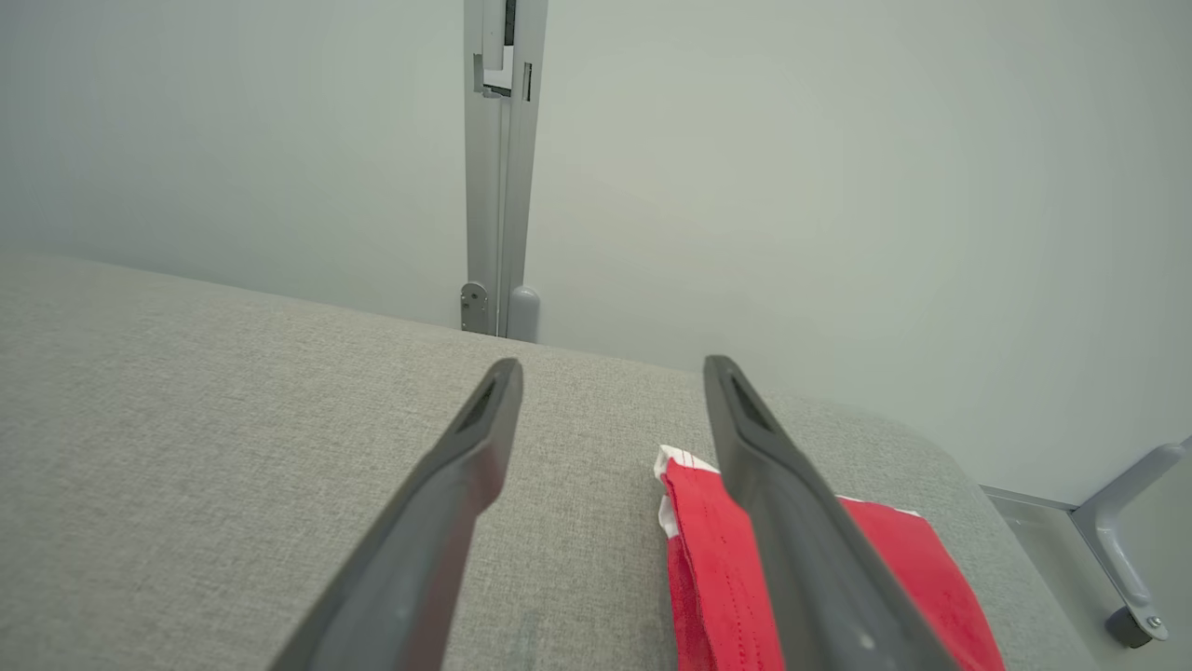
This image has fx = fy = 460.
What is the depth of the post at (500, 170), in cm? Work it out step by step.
Real size ≈ 7.7 cm
Edge pixels: (466, 169), (533, 171)
Size in pixels = √((533 − 466)² + (171 − 169)²) = 67 px
Distance = focal length × real size ÷ size in pixels = 460 × 7.7 ÷ 67 = 52.9 cm
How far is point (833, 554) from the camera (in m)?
0.06
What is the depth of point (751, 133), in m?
0.48
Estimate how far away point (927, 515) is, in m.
0.28
